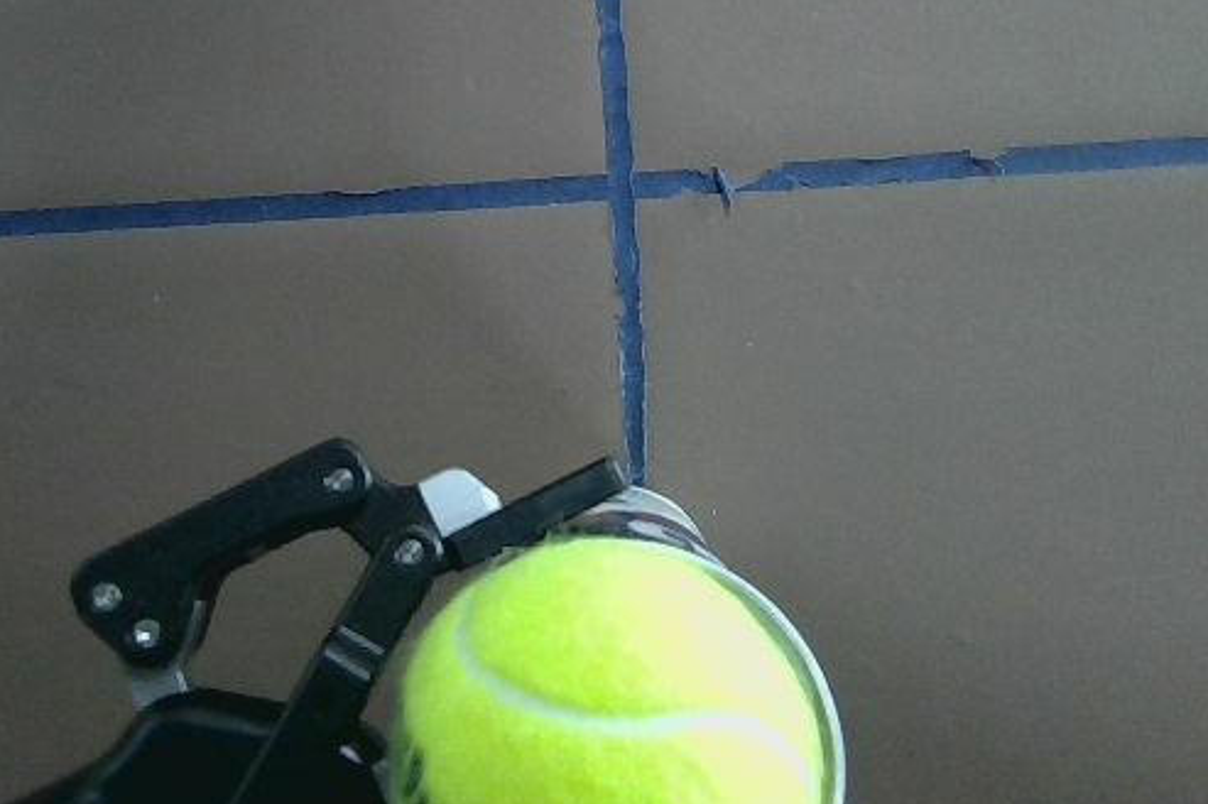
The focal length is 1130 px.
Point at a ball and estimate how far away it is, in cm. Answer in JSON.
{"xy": [601, 690], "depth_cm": 14.5}
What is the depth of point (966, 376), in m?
0.401
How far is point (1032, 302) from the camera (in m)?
0.402
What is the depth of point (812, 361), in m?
0.406
